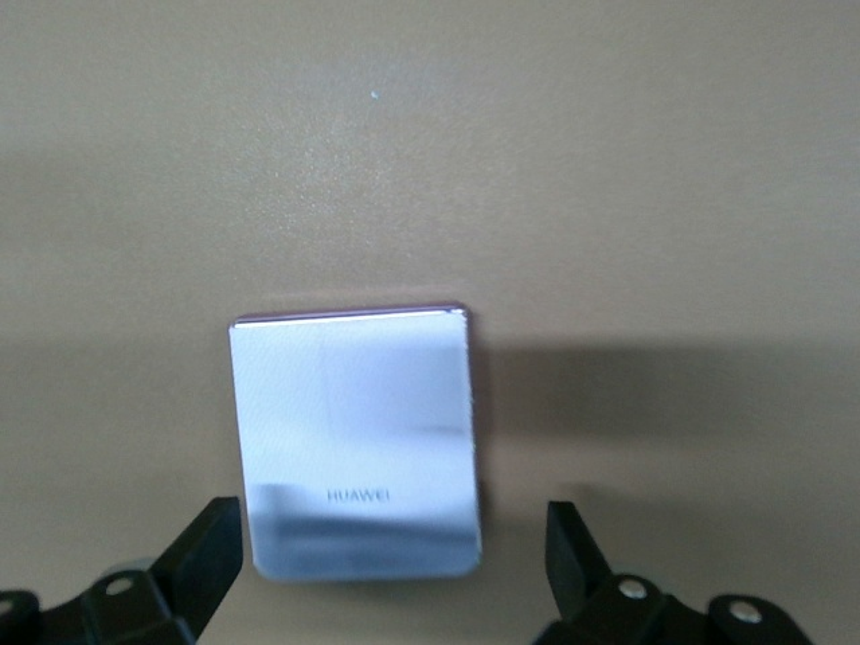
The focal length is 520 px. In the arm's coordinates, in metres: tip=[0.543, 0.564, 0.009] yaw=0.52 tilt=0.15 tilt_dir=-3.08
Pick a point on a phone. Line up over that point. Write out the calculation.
Phone: at (356, 444)
Where the gripper would land: (399, 513)
Gap right in the picture ≈ -0.013 m
Gap up in the picture ≈ 0.022 m
Picture right, in the arm's axes = (cos(yaw), sin(yaw)) = (cos(0.52), sin(0.52)) = (0.868, 0.497)
Picture up, in the arm's axes = (-sin(yaw), cos(yaw)) = (-0.497, 0.868)
Move = gap right × picture right + gap up × picture up = -0.013 × (0.868, 0.497) + 0.022 × (-0.497, 0.868) = (-0.022, 0.013) m
New position = tip + move = (0.543, 0.564) + (-0.022, 0.013) = (0.521, 0.577) m
Length of the move = √((-0.022)² + 0.013²) = 0.026 m
Lined up before the move (within 0.02 m)? 0.026 ≥ 0.02, so no
